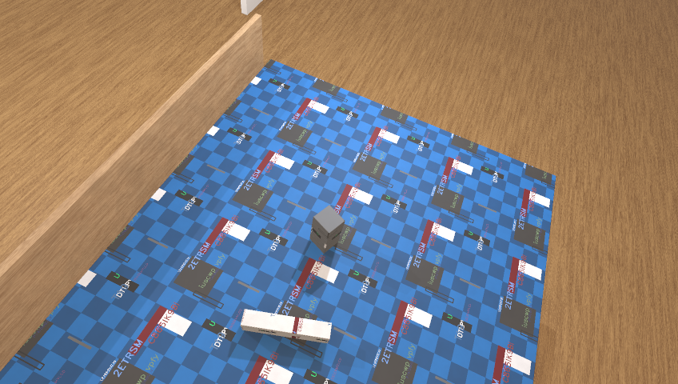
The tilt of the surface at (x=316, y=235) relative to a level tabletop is 90 degrees.
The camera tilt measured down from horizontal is 58 degrees.
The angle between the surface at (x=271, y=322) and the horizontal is 0 degrees.
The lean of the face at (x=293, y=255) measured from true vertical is 90 degrees.
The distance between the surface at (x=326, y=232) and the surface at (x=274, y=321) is 9 inches.
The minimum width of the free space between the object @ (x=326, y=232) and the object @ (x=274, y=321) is 7 inches.
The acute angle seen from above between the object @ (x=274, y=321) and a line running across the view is 7 degrees.
